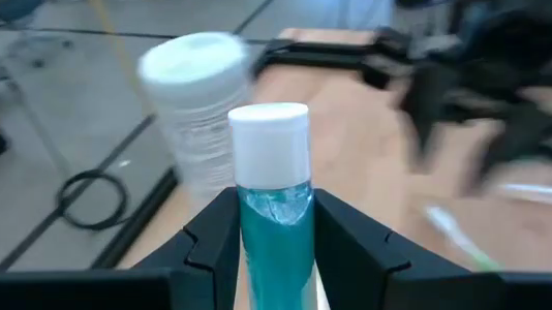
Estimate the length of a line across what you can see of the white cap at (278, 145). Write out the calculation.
Actual size ≈ 2.0 cm
Edges: (233, 149), (308, 143)
Size in pixels = √((308 - 233)² + (149 - 143)²) = 75 px
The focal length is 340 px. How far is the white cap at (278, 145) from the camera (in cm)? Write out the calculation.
Distance from the camera = focal length × actual size / size in pixels = 340 × 2.0 / 75 = 9.1 cm
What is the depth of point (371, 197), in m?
0.42
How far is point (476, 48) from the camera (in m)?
0.24
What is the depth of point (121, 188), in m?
1.67
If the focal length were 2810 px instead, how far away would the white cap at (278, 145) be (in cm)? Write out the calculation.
Distance from the camera = focal length × actual size / size in pixels = 2810 × 2.0 / 75 = 74.9 cm
